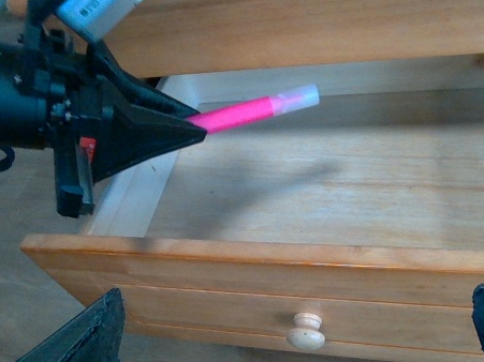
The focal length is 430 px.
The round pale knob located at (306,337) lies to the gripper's right.
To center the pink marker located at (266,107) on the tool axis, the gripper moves 1 mm left and 22 mm down.
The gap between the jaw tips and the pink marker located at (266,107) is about 221 mm.
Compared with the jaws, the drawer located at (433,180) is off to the right.
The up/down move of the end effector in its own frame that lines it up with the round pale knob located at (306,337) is 136 mm down.
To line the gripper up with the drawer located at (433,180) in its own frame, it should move 148 mm right and 101 mm down.
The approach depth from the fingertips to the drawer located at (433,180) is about 263 mm.
